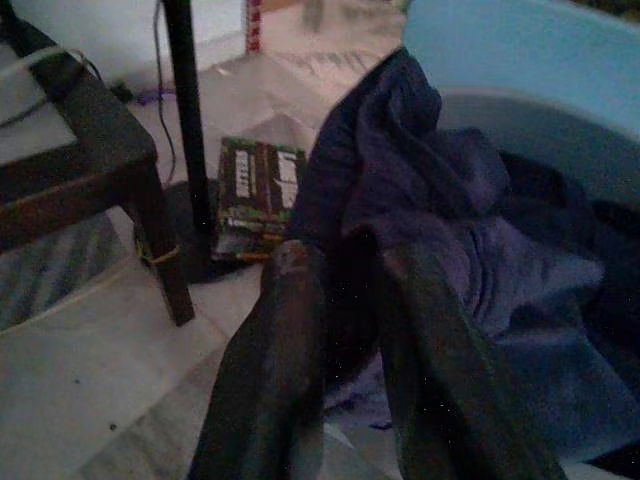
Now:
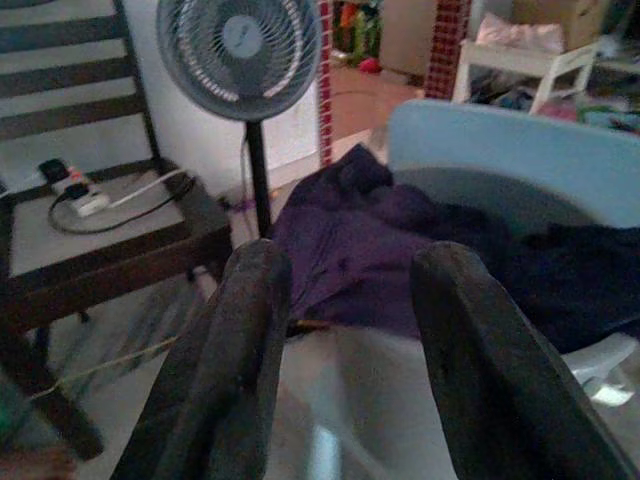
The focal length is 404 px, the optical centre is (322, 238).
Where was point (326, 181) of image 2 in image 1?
[374, 126]
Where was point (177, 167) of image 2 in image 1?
[51, 43]
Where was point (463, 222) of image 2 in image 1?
[533, 185]
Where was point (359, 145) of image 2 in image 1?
[402, 52]
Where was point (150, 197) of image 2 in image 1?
[8, 94]
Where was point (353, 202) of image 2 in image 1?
[440, 179]
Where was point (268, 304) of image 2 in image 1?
on the gripper
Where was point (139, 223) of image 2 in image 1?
out of view
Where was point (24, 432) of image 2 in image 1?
out of view
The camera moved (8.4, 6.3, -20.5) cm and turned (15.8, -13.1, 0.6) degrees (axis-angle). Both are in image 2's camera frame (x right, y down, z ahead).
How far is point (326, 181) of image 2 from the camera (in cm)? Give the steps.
Same point in image 1: (374, 126)
Lens distortion: small
Without the rotation = (374, 126) rotated by (-15.8, 13.1, -0.6) degrees = (468, 237)
Disparity in x = 468 - 326 = 142 px
Pixels from centre = 468 - 322 = 146 px
Depth = (focal length × move right - pixels from centre × move ahead) / disparity = (404 × 8.4 - 146 × (-20.5)) / 142 = (3393.6 - (-2993)) / 142 = 6386.6 / 142 = 45.0 cm
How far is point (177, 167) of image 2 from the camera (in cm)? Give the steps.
Same point in image 1: (51, 43)
Lens distortion: small
Without the rotation = (51, 43) rotated by (-15.8, 13.1, -0.6) degrees = (183, 182)
Disparity in y = 182 - 167 = 15 px
Pixels from centre = 182 - 238 = -56 px
Depth = (focal length × move down - pixels from centre × move ahead) / disparity = (404 × 6.3 - (-56) × (-20.5)) / 15 = (2545.2 - 1148) / 15 = 1397.2 / 15 = 93.1 cm
